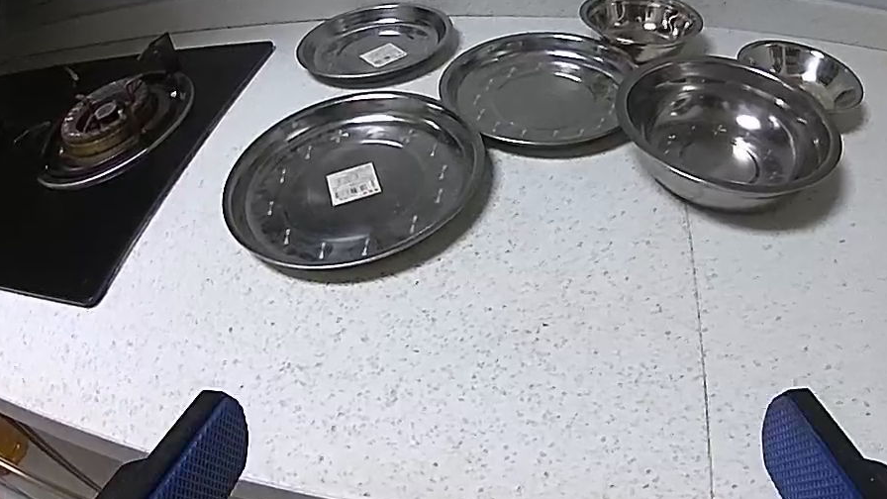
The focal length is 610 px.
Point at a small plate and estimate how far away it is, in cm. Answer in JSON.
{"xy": [527, 88], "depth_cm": 57.6}
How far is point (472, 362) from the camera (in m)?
0.361
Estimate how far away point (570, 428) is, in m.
0.326
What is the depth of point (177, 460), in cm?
8.1
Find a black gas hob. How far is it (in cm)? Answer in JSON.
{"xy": [38, 195], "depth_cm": 50.8}
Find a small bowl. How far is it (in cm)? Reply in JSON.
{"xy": [647, 26], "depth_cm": 63.1}
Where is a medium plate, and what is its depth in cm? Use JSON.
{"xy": [356, 177], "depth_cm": 49.3}
